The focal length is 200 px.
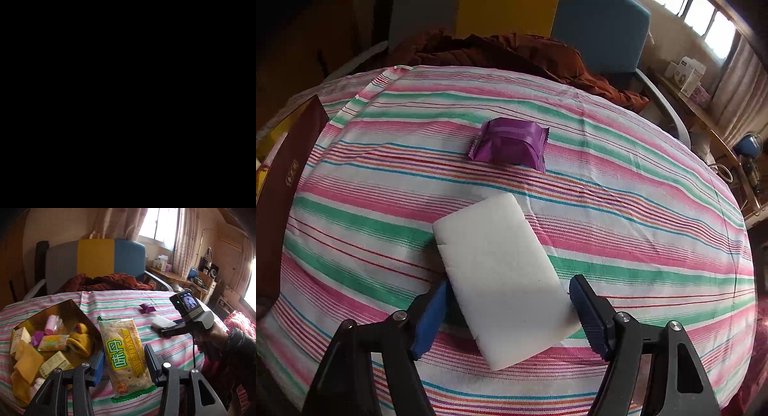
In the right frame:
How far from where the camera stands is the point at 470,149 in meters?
0.154

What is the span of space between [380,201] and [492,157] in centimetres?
10.1

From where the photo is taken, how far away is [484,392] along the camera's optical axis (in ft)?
0.298

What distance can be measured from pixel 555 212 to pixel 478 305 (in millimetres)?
94

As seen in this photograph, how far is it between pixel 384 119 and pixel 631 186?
0.971 feet

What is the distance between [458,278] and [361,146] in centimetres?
18.0

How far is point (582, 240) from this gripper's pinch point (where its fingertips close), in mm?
63

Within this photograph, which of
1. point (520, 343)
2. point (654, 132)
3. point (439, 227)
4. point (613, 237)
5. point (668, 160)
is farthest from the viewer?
point (654, 132)

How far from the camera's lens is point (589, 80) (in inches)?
12.60

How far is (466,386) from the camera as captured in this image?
9.1cm

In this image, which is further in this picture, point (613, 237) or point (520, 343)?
point (613, 237)

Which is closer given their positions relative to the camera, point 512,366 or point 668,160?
point 512,366

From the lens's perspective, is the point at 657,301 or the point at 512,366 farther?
the point at 657,301

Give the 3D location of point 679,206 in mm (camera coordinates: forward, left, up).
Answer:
(185, -220, 22)

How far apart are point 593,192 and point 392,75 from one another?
15.55 inches

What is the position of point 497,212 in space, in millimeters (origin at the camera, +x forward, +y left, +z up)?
(123, 8, 7)

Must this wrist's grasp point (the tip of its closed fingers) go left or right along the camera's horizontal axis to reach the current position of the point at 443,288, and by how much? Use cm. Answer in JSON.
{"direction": "left", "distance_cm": 3.9}

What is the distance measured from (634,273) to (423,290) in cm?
16.5

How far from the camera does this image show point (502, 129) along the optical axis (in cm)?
14.8

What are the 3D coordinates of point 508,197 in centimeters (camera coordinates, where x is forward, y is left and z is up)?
(12.9, 0.1, 1.8)

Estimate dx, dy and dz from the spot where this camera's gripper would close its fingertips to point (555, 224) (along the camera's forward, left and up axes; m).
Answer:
(0.020, -0.033, 0.036)

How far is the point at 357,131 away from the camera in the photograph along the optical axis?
16.3 cm

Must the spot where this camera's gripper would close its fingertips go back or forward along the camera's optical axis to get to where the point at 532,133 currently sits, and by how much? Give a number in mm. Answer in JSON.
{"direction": "forward", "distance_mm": 22}

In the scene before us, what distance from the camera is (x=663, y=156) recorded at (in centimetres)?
22.4

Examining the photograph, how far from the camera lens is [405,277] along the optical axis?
116 mm

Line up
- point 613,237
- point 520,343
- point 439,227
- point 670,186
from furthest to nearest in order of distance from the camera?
point 670,186
point 613,237
point 439,227
point 520,343

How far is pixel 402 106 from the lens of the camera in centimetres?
18.7
